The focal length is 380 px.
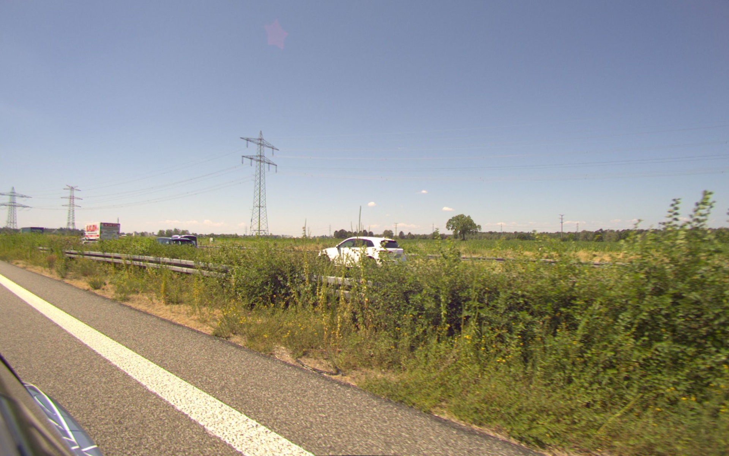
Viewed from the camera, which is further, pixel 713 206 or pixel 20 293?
pixel 20 293

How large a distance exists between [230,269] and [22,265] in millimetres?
18055

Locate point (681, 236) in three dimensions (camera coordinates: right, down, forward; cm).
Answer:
(288, 8, 338)

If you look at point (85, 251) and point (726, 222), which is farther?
point (85, 251)

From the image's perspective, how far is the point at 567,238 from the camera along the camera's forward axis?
14.9ft

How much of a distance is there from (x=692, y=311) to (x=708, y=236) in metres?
1.00

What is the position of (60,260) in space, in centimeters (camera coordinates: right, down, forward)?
(-1380, 152, 1751)

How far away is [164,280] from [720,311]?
11.3 meters

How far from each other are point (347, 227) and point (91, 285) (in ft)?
29.6

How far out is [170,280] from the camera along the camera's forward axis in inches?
392

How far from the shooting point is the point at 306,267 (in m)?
6.53

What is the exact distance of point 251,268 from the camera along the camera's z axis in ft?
24.1

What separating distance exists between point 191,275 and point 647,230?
8.96 m

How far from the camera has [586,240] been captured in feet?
12.7

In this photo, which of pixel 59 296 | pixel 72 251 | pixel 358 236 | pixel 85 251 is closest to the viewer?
pixel 358 236

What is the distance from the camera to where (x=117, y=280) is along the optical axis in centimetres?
1233

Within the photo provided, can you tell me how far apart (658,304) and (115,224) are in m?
63.7

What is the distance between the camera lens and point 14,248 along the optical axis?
79.5 feet

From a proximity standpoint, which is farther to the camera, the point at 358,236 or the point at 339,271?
the point at 339,271

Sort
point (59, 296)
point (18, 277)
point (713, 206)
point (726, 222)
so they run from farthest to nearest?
1. point (18, 277)
2. point (59, 296)
3. point (726, 222)
4. point (713, 206)

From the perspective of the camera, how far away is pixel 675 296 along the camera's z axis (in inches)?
122

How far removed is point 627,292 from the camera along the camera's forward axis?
3.28 meters

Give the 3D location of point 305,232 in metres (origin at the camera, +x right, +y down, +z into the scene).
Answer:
(-0.96, 0.10, 6.79)
